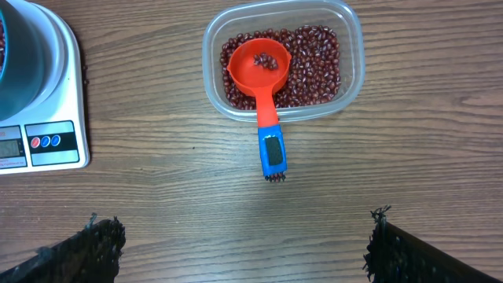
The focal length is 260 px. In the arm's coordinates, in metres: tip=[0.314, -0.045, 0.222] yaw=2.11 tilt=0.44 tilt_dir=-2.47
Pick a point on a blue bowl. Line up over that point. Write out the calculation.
Blue bowl: pixel (21, 75)
Going straight down, the gripper lands at: (261, 169)
Offset right in the image: about -0.249 m
Offset up in the image: about 0.101 m
Image right, in the arm's axes = (cos(yaw), sin(yaw)) = (cos(2.11), sin(2.11)) = (-0.513, 0.858)
Image up, in the arm's axes = (-sin(yaw), cos(yaw)) = (-0.858, -0.513)
Move = offset right * image right + offset up * image up = -0.249 * (-0.513, 0.858) + 0.101 * (-0.858, -0.513) = (0.041, -0.265) m
Goal = tip + move = (0.314, -0.045) + (0.041, -0.265) = (0.355, -0.310) m
Distance to move = sqrt(0.041^2 + (-0.265)^2) = 0.268 m
Lined up before moving (within 0.02 m)? 0.268 >= 0.02, so no
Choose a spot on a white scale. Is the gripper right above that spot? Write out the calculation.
White scale: pixel (42, 133)
Going straight down, the gripper lands at: (261, 169)
Offset right in the image: about -0.283 m
Offset up in the image: about 0.043 m
Image right, in the arm's axes = (cos(yaw), sin(yaw)) = (cos(2.11), sin(2.11)) = (-0.513, 0.858)
Image up, in the arm's axes = (-sin(yaw), cos(yaw)) = (-0.858, -0.513)
Move = offset right * image right + offset up * image up = -0.283 * (-0.513, 0.858) + 0.043 * (-0.858, -0.513) = (0.108, -0.265) m
Goal = tip + move = (0.314, -0.045) + (0.108, -0.265) = (0.422, -0.310) m
Distance to move = sqrt(0.108^2 + (-0.265)^2) = 0.286 m
Lined up (within 0.02 m)? 0.286 >= 0.02, so no
